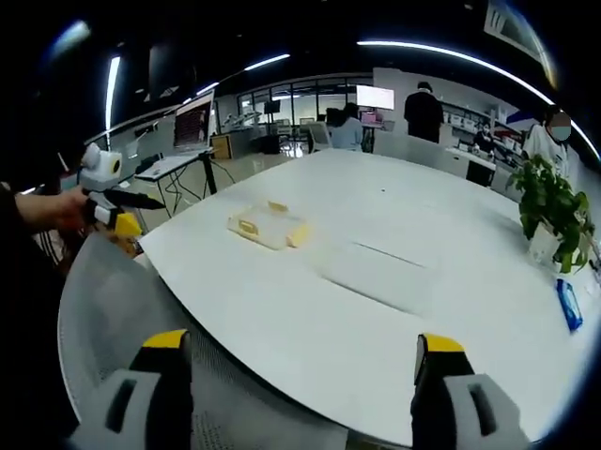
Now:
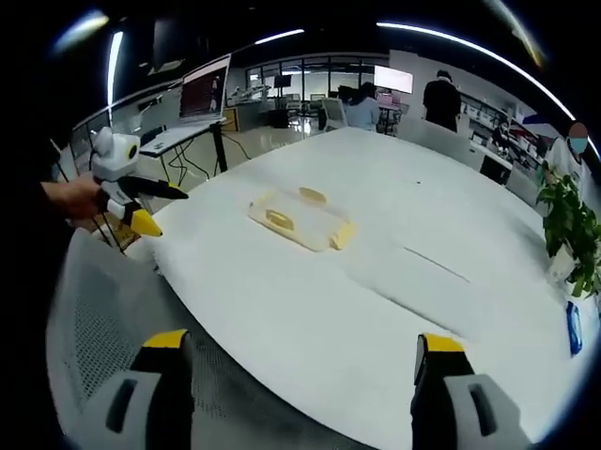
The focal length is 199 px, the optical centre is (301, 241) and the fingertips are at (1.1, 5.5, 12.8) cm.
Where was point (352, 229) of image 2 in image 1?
[308, 231]
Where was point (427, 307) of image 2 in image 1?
[380, 291]
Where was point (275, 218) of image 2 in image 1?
[245, 227]
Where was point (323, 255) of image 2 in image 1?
[282, 253]
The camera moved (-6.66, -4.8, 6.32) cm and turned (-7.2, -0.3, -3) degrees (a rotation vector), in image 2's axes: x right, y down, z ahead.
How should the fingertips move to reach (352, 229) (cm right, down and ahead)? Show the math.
Same point in image 1: (308, 231)
Lens distortion: small
Corrected for the turn = (308, 231) rotated by (7.2, 0.3, 3) degrees = (310, 206)
Disparity in x = 310 − 352 = -42 px
Pixels from centre = 310 − 301 = 9 px
Depth = (focal length × move right − pixels from centre × move ahead) / disparity = (199 × (-6.66) − 9 × 6.32) / (-42) = (-1325.34 − 56.88) / (-42) = -1382.22 / (-42) = 32.9 cm
Right of the camera ≈ 8.5 cm
Down from the camera ≈ -2.1 cm
Offset = (right, down, depth) − fingertips = (8.5, -2.1, 32.9) − (1.1, 5.5, 12.8) = (7.4, -7.6, 20.1) cm
Would the fingertips close on that exact spot? no
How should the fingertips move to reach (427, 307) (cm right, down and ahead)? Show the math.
Same point in image 1: (380, 291)
Lens distortion: too large to triangulate
Estimated depth ≈ 22.3 cm
Right of the camera ≈ 17.4 cm
Down from the camera ≈ 9.0 cm
Offset = (right, down, depth) − fingertips = (17.4, 9.0, 22.3) − (1.1, 5.5, 12.8) = (16.3, 3.5, 9.5) cm
Would the fingertips close on that exact spot? no
